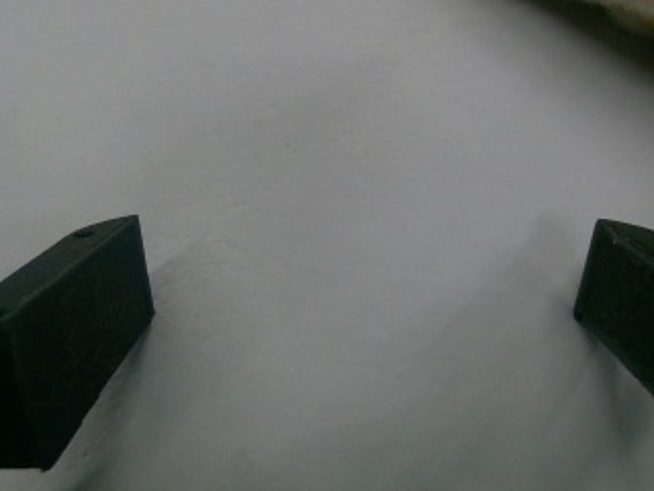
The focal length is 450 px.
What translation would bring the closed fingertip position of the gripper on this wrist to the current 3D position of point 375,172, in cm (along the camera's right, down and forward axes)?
(0.0, -2.0, 0.1)

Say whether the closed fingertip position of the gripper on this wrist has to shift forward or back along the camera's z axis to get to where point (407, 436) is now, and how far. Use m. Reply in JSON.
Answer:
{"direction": "back", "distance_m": 0.025}

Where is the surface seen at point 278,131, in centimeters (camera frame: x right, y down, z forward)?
(-1.3, -3.0, 11.7)

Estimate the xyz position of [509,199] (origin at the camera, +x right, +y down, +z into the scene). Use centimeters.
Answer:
(4.6, -1.1, 10.9)

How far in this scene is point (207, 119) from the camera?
119 millimetres

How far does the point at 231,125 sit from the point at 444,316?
7.2 centimetres

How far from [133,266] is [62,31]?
0.309 ft

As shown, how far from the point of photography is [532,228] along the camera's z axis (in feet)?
0.348

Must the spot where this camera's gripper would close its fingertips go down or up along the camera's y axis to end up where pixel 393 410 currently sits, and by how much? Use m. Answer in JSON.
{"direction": "down", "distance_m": 0.031}

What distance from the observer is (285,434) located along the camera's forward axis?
0.087 m

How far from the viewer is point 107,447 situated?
0.086 m

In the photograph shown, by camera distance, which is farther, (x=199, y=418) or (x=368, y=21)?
(x=368, y=21)

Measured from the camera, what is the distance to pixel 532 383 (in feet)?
0.298

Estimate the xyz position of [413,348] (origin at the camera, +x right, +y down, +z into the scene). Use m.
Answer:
(0.019, 0.022, 0.094)

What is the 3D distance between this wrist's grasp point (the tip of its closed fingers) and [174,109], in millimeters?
66

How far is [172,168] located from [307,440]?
72 mm

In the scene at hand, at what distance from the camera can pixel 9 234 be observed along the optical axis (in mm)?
105

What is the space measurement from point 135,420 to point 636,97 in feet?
0.497

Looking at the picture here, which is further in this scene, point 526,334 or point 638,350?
point 526,334

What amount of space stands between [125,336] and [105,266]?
1.4cm

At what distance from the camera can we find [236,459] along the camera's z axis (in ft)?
0.279

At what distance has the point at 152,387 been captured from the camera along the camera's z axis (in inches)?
3.57

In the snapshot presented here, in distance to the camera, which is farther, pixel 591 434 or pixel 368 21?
pixel 368 21

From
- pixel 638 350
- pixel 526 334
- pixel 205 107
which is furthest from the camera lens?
pixel 205 107

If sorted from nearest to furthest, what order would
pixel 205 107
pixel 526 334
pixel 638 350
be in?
1. pixel 638 350
2. pixel 526 334
3. pixel 205 107

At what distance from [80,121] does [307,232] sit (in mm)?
69

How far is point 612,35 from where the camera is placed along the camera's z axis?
133 millimetres
